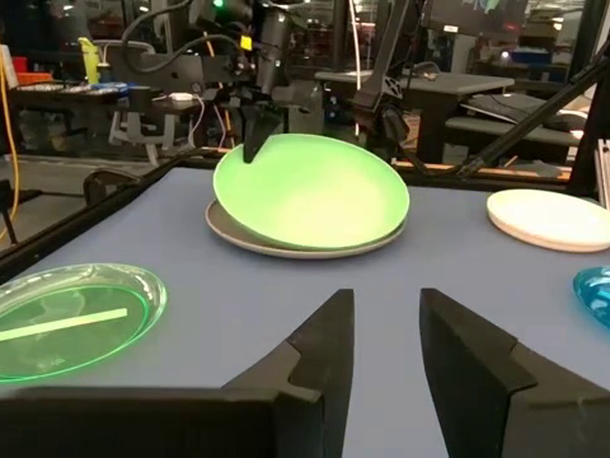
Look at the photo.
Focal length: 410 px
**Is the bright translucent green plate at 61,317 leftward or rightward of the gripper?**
Left, as far as I can tell.

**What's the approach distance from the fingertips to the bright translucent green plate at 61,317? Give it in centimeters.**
I'd say 21.4 cm.

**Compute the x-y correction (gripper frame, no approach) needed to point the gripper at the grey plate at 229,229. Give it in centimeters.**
You'd move 15.5 cm to the left and 11.1 cm down.

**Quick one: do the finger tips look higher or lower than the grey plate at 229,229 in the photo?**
The finger tips are lower in the photo.

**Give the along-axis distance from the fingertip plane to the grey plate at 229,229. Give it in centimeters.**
Close to 37.8 cm.

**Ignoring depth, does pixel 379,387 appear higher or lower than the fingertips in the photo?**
Pixel 379,387 is lower in the photo.

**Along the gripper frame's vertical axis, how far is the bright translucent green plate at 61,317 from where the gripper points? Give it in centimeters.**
Jog 13.6 cm down.

